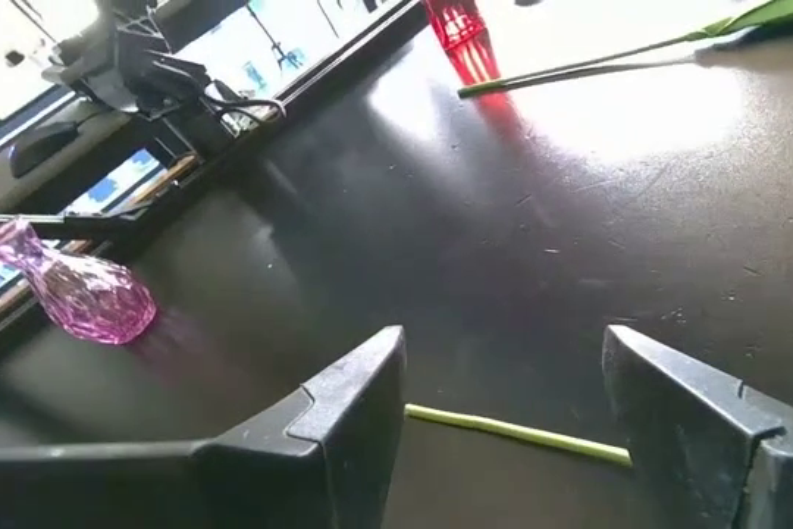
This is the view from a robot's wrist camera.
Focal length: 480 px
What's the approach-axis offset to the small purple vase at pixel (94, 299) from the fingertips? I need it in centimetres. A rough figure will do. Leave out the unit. 22
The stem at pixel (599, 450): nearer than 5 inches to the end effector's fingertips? Yes
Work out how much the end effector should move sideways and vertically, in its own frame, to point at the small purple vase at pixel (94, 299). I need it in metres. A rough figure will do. 0.29 to the left, 0.09 down
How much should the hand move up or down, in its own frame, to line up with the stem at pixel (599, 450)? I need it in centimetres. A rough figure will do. 7 down
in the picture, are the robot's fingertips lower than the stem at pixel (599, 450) No
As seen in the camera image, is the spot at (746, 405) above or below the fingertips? Below
